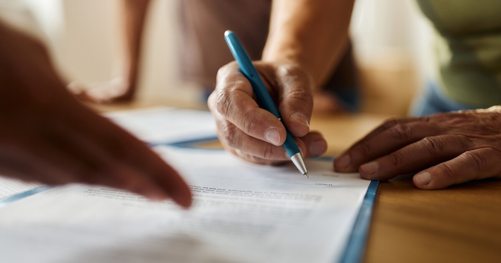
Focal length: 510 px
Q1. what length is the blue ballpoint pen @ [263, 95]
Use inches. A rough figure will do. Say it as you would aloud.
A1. Five inches

